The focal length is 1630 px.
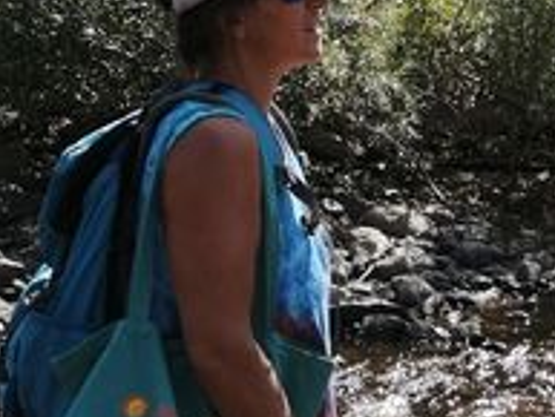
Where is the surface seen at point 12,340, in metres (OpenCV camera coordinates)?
(-0.40, 0.20, 2.51)

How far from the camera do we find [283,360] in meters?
2.42

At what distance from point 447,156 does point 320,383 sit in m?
7.18

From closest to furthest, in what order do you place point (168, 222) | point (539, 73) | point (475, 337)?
point (168, 222) < point (475, 337) < point (539, 73)

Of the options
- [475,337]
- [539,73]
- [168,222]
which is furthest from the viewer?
[539,73]

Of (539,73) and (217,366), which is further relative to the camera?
(539,73)

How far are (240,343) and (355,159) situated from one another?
7119 millimetres

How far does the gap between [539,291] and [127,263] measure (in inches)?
242

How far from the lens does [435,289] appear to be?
26.9ft

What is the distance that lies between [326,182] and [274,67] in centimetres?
673

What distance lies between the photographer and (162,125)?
234cm

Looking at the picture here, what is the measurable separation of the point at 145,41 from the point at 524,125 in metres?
2.30

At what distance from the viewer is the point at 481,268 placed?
849cm

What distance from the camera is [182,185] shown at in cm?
227

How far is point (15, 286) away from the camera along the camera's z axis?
8.11 metres

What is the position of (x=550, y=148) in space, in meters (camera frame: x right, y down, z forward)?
(1.61, -0.35, 9.50)

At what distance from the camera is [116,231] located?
7.76ft

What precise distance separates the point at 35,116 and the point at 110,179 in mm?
7163

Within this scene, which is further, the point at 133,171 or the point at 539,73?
the point at 539,73

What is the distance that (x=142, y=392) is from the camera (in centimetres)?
228

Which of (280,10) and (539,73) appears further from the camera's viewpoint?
(539,73)

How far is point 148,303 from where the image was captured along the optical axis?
7.56 ft

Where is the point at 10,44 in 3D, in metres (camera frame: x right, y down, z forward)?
(-1.48, -0.91, 9.05)
